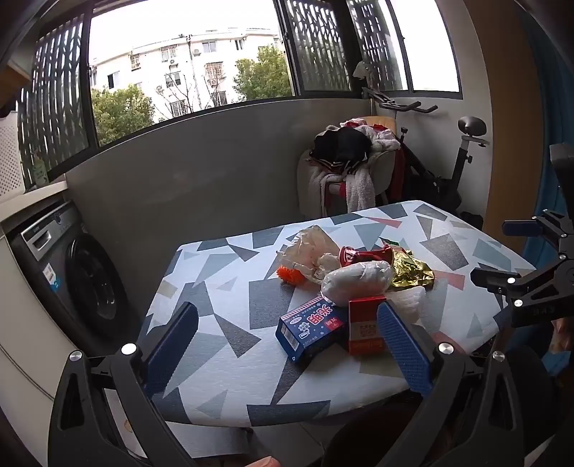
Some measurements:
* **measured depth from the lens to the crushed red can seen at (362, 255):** 35.8 cm
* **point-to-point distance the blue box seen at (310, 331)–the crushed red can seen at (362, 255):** 15.1 cm
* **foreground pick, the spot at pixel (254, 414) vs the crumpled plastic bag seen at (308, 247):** the spot at pixel (254, 414)
